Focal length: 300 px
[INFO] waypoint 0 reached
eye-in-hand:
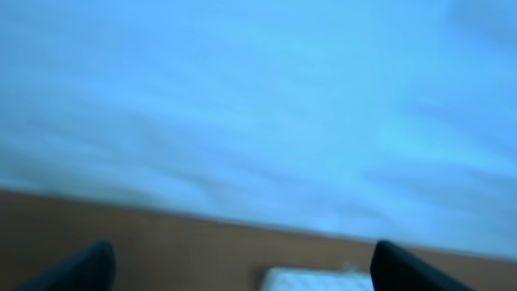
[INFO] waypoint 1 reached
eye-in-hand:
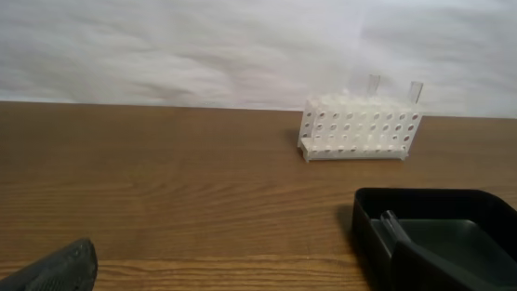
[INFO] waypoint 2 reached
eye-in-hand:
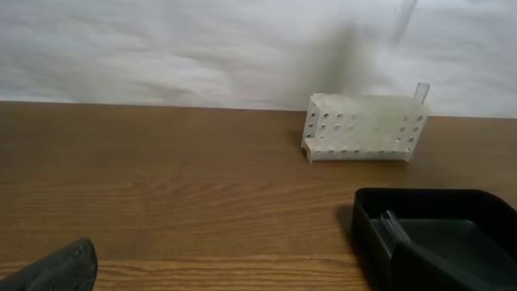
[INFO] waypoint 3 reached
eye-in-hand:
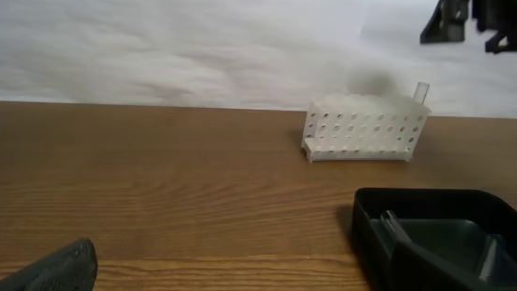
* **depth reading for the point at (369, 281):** 0.301 m.
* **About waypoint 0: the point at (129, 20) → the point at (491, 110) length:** 0.508 m.
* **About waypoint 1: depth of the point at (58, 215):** 0.328 m.
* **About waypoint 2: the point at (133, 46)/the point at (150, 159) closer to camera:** The point at (150, 159).
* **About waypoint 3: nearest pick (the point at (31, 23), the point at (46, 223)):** The point at (46, 223).
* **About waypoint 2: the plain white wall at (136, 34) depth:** 0.540 m.
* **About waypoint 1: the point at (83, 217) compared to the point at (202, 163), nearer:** The point at (83, 217).
